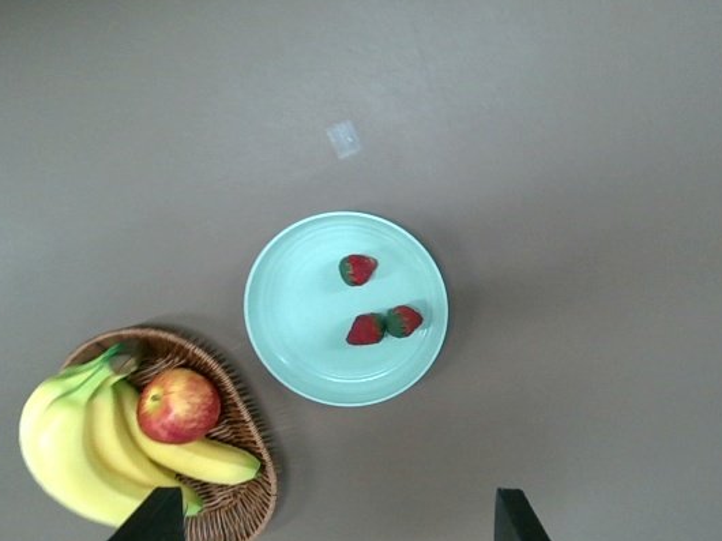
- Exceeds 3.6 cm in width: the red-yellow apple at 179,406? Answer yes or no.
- Yes
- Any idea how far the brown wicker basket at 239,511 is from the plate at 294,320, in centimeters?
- approx 23.6 cm
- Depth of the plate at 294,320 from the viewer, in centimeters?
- That's 53.8 cm.
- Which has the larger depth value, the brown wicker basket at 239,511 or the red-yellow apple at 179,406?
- The more distant is the brown wicker basket.
